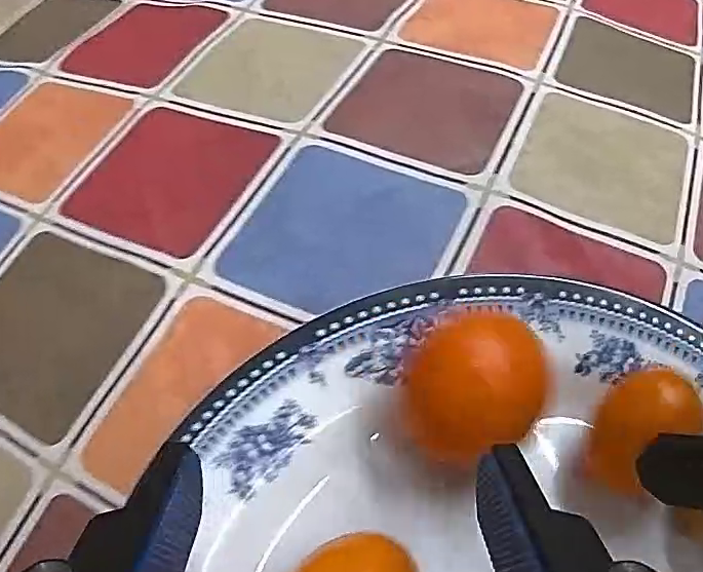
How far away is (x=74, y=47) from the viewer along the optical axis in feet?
0.963

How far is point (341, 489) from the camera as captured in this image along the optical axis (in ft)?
0.520

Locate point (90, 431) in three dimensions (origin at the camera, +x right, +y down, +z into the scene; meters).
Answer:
(-0.078, 0.044, 0.175)

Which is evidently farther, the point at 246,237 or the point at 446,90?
the point at 446,90

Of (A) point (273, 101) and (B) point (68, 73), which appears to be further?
(B) point (68, 73)

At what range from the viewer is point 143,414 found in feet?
0.583

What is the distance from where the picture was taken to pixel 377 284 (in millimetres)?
202

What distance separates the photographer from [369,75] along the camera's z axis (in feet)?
0.867

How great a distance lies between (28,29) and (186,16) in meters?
0.102

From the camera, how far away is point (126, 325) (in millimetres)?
196

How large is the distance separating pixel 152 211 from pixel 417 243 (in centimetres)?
9.7

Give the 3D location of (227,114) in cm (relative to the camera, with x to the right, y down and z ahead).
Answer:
(-5.1, -7.1, 25.2)

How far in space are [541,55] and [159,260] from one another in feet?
0.637

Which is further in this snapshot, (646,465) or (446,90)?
(446,90)

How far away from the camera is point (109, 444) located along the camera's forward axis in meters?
0.172

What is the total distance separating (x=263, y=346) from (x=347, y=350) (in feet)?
0.098

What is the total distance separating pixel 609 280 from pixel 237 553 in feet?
0.473

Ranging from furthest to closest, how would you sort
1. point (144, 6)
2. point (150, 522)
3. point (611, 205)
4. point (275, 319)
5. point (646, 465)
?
point (144, 6) > point (611, 205) > point (275, 319) > point (646, 465) > point (150, 522)

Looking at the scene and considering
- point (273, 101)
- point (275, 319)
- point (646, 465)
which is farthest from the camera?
point (273, 101)

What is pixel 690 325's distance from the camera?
0.172 metres

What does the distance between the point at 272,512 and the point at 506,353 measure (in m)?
0.071

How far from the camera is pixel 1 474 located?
166 mm

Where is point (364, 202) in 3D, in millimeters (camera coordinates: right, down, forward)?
(5, -29, 222)
